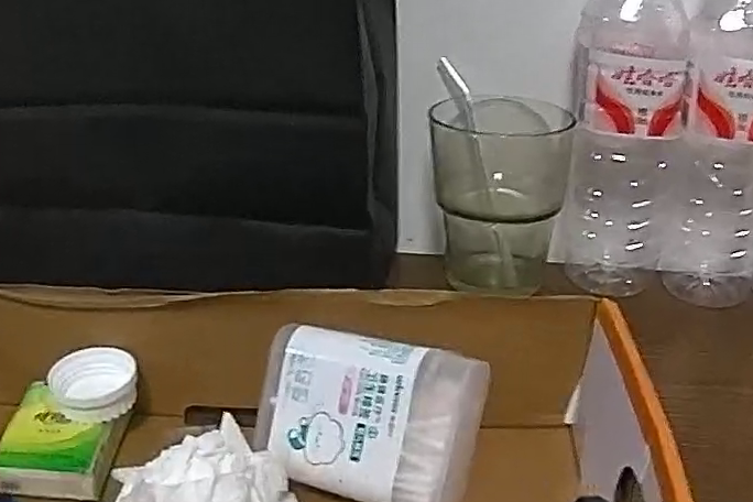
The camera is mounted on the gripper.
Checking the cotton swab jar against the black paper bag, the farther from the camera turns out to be the black paper bag.
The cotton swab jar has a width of 3.4 inches.
